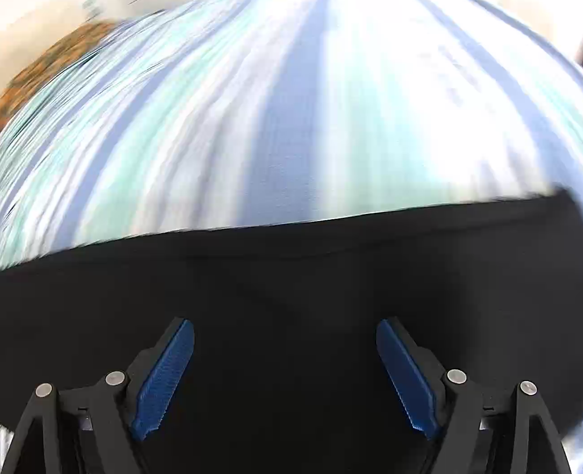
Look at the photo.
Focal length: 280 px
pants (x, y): (280, 287)
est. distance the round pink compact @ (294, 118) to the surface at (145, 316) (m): Not in this picture.
